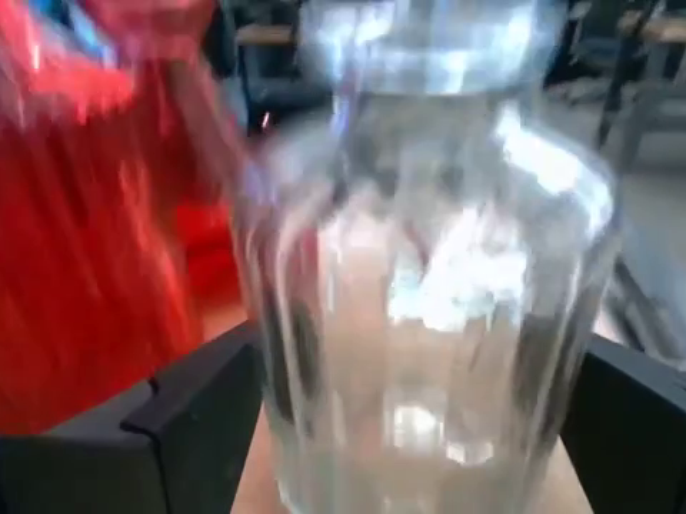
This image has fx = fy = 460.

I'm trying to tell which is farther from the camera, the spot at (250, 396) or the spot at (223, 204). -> the spot at (223, 204)
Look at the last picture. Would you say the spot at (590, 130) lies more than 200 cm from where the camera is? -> yes
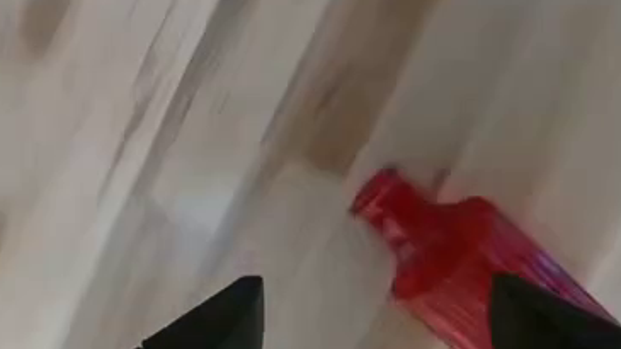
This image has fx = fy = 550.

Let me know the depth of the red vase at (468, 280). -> approximately 24.0 cm
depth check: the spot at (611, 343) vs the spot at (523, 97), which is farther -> the spot at (523, 97)
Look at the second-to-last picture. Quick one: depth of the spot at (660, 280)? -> approximately 184.6 cm
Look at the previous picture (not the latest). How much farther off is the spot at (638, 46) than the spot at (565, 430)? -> approximately 273.9 cm
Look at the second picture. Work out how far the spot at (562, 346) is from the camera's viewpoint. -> approximately 7.5 cm
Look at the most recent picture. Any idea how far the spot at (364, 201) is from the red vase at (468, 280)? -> approximately 5.9 cm
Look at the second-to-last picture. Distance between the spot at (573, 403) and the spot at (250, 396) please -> approximately 6.2 cm
